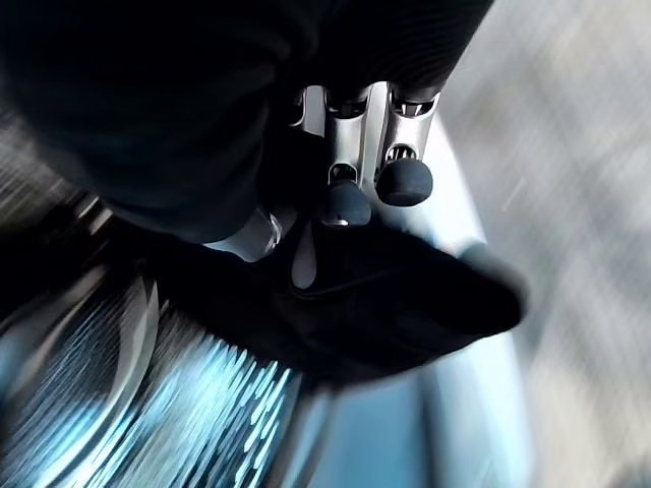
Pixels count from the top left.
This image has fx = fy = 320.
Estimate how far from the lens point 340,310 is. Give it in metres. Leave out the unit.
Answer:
0.140
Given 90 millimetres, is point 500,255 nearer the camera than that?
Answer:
No
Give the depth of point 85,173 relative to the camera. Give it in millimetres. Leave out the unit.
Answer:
60
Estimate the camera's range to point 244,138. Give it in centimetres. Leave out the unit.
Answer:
6.6
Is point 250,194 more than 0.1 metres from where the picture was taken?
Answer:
No
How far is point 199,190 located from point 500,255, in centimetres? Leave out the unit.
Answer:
20.4
